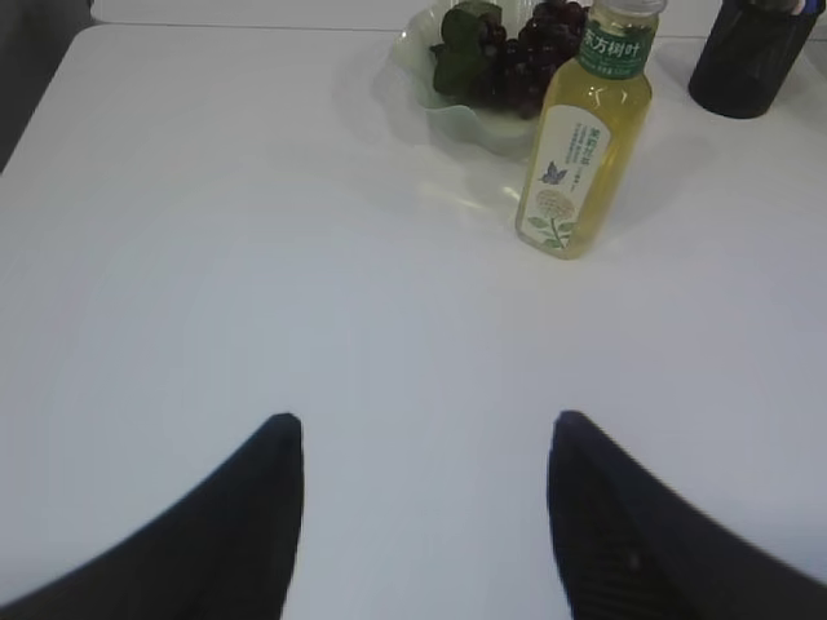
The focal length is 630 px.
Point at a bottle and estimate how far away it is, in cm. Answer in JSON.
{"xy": [596, 106], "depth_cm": 37.4}
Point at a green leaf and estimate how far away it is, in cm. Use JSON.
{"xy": [458, 67], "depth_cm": 54.2}
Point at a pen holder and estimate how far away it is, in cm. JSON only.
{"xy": [756, 41], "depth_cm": 54.8}
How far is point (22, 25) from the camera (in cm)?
66.6
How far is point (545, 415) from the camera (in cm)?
38.4
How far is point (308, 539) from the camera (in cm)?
33.0
